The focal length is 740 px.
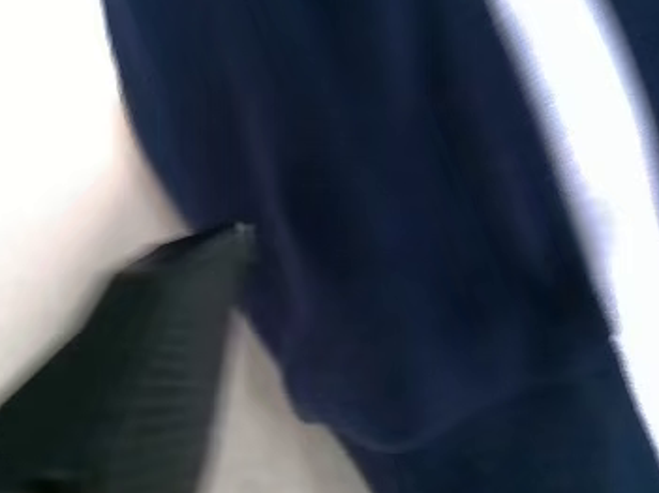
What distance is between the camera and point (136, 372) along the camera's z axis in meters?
0.07

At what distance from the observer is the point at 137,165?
0.15 m

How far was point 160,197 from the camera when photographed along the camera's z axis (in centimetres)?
14.2

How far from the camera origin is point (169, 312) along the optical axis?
3.01 inches
